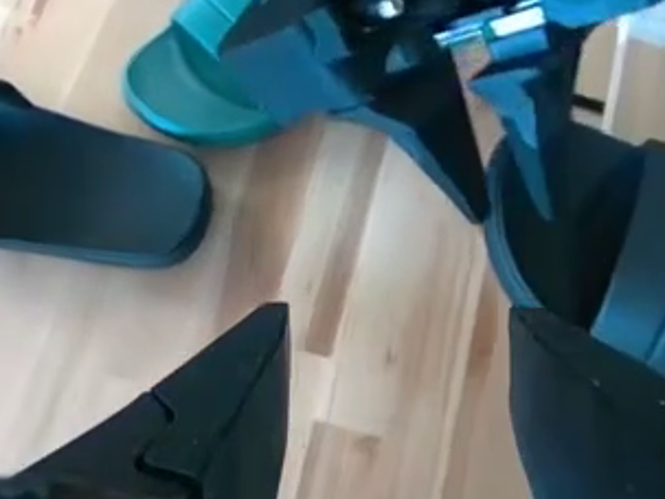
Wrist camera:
Operator: The point at (198, 335) is how far from the camera? Report lengths in centimeters. Return JSON.
Robot: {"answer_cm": 46.2}
Operator: What's the camera's distance to the point at (203, 137)? Report lengths in centimeters. Return JSON.
Robot: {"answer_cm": 47.1}
Operator: At what distance from the camera does the point at (40, 357) appear? Report lengths in centimeters. Return JSON.
Robot: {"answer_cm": 45.0}
Operator: depth of the point at (36, 282)
Report lengths in centimeters. Return JSON.
Robot: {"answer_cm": 46.1}
Operator: Find the distance between the point at (444, 429) and the camera. Report lengths in centimeters. Return JSON.
Robot: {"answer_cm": 46.1}
